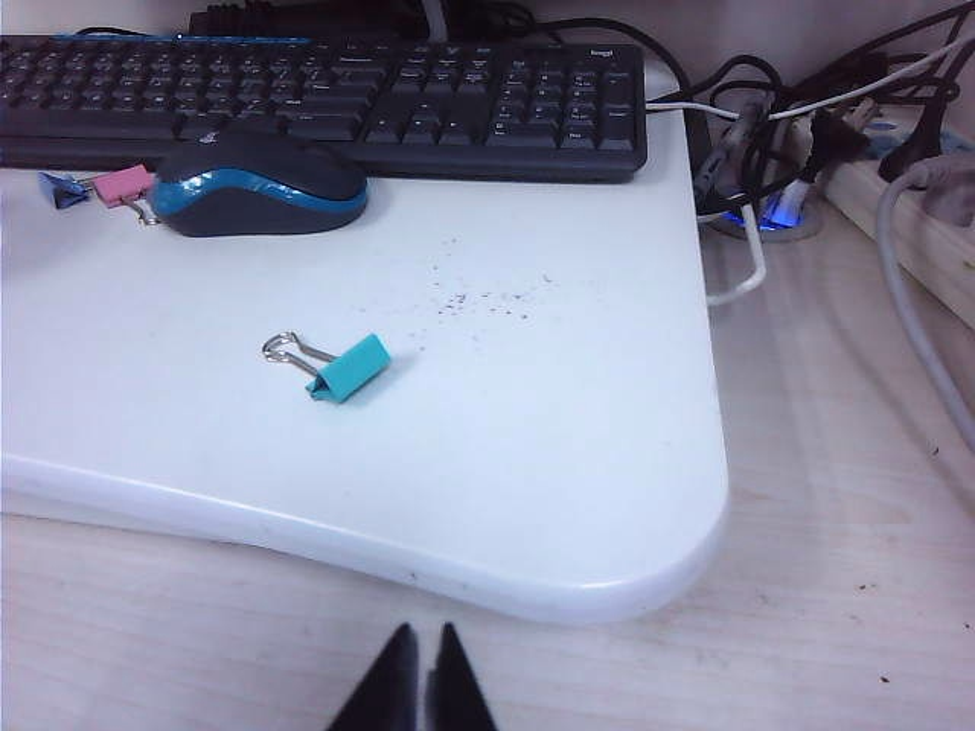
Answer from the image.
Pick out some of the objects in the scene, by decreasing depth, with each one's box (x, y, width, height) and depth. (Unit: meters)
1. black cable: [526, 17, 164, 73], 0.521 m
2. black cable: [654, 55, 132, 47], 0.505 m
3. black cable: [871, 76, 90, 29], 0.420 m
4. black keyboard: [0, 35, 646, 146], 0.396 m
5. pink binder clip: [91, 164, 69, 61], 0.350 m
6. blue binder clip: [38, 172, 55, 38], 0.348 m
7. white cable: [707, 204, 59, 102], 0.328 m
8. black computer mouse: [146, 131, 221, 105], 0.304 m
9. teal binder clip: [262, 332, 128, 72], 0.228 m

